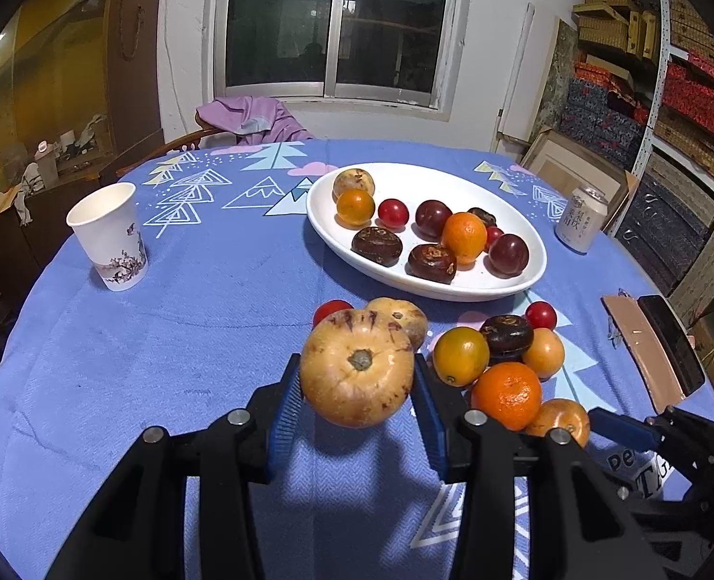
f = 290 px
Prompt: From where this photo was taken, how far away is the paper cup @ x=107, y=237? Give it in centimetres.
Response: Relative to the camera, the paper cup @ x=107, y=237 sits at a depth of 17.2 centimetres.

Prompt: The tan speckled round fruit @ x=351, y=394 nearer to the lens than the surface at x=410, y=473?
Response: Yes

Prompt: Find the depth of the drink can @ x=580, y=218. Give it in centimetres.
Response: The drink can @ x=580, y=218 has a depth from the camera of 31.4 centimetres.

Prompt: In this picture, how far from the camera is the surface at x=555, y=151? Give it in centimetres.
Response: From the viewpoint of this photo, the surface at x=555, y=151 is 110.1 centimetres away.

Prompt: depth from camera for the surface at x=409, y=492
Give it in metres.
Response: Seen from the camera, the surface at x=409, y=492 lies at a depth of 0.132 metres.

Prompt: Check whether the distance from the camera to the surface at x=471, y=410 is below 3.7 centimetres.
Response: No

